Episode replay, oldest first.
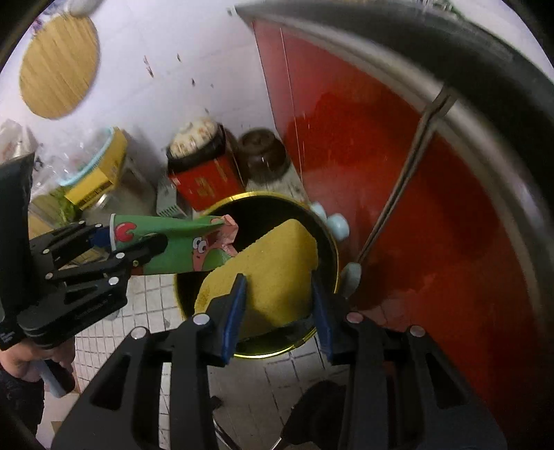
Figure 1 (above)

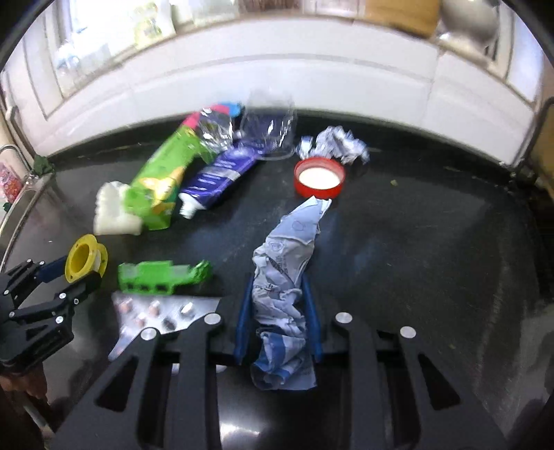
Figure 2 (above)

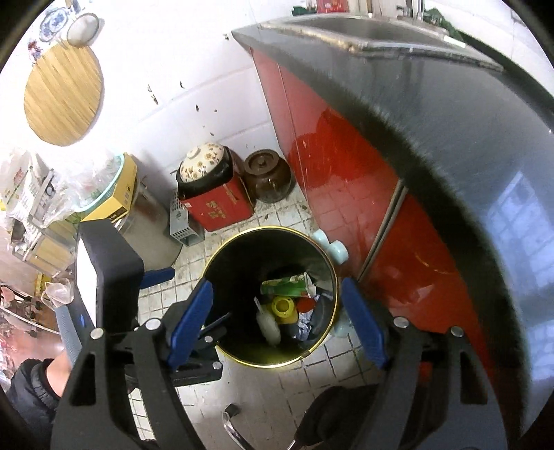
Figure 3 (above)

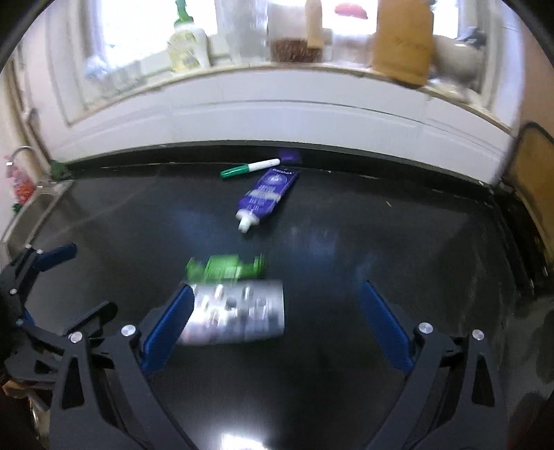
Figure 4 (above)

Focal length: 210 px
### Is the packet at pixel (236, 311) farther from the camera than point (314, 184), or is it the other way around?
Point (314, 184).

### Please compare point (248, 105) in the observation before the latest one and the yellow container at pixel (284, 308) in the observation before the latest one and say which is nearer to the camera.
The yellow container at pixel (284, 308) in the observation before the latest one.

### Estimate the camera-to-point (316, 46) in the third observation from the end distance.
17.2 cm.

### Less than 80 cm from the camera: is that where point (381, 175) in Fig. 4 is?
Yep.

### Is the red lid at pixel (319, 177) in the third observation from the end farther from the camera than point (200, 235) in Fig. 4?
Nope.

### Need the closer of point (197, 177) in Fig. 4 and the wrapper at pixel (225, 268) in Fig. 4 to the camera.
The wrapper at pixel (225, 268) in Fig. 4.

